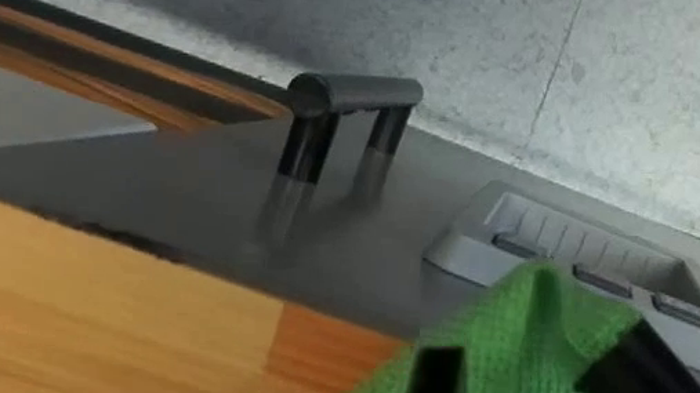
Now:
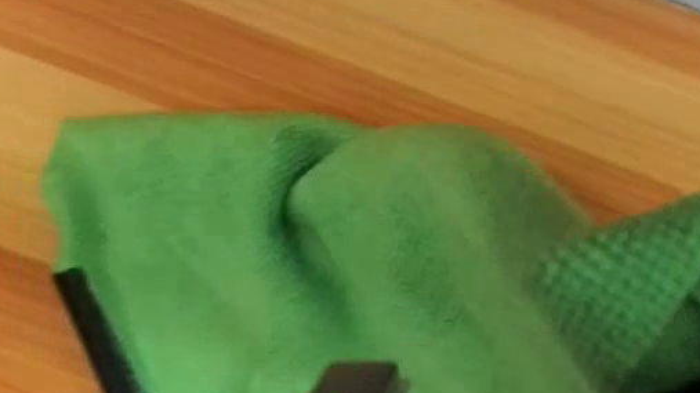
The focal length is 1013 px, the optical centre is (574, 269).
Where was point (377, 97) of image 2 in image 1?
out of view
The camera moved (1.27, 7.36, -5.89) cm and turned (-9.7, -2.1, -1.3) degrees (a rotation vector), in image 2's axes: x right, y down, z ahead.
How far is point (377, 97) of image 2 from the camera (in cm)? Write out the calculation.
In image 1: out of view, so can't triangulate
Depth ≈ 27.9 cm
